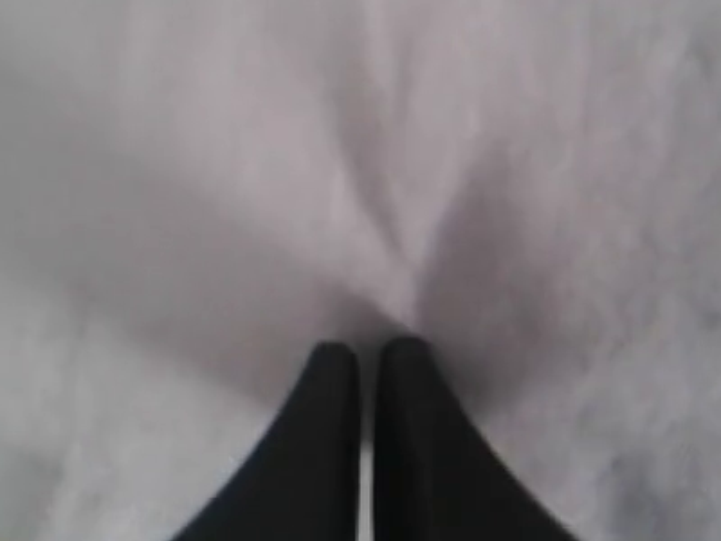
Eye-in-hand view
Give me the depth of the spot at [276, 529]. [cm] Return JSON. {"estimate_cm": 7.7}
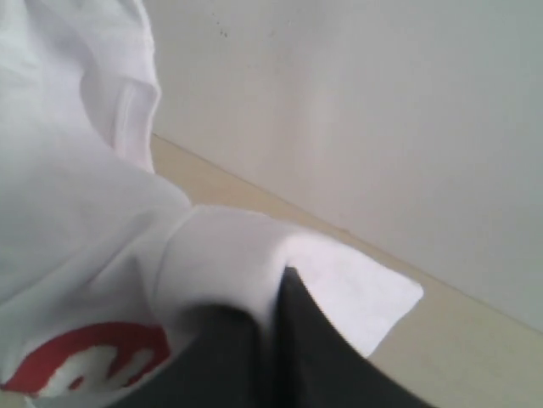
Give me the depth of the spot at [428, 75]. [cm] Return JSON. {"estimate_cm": 54.5}
